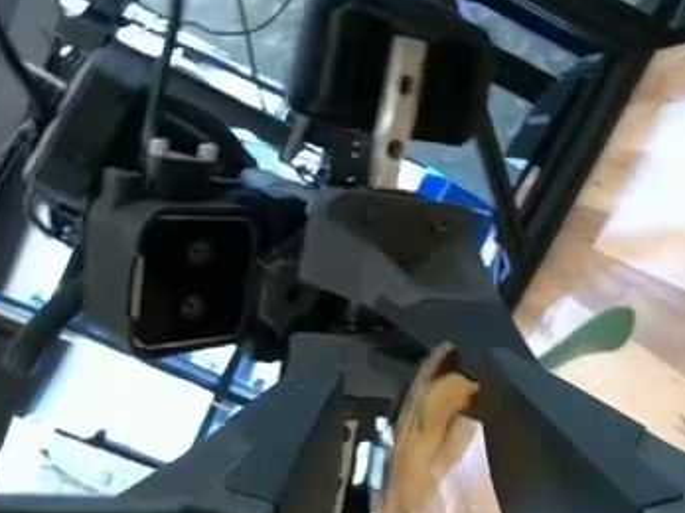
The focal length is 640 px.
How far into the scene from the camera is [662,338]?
389mm

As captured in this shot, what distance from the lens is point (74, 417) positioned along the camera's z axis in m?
3.189

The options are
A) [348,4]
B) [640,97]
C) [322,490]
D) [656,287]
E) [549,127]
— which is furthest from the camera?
[549,127]

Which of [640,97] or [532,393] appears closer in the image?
[532,393]

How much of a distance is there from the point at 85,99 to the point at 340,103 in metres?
0.100

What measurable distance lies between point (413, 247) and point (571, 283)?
38.0 centimetres

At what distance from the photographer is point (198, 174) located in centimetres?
21.2

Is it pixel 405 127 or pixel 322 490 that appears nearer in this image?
pixel 322 490

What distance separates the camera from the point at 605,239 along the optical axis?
1.672 feet

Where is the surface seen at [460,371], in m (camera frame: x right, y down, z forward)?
(0.028, 0.027, 0.148)

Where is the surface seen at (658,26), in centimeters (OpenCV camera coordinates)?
(28.3, -20.6, 56.5)

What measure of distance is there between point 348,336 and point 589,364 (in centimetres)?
31.5

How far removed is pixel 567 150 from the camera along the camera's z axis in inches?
24.15

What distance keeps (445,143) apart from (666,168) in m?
0.323

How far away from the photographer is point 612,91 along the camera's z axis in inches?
22.90

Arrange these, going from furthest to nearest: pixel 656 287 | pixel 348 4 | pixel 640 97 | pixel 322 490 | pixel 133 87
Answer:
pixel 640 97 → pixel 656 287 → pixel 133 87 → pixel 348 4 → pixel 322 490

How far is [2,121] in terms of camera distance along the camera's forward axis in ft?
8.811

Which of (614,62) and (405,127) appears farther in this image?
(614,62)

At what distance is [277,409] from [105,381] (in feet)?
11.120

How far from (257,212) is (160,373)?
3201 mm

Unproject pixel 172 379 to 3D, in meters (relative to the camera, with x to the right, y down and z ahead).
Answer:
(-0.855, 0.625, 3.240)

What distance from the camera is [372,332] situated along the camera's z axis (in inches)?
8.07

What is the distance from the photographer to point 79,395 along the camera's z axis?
3.186 m
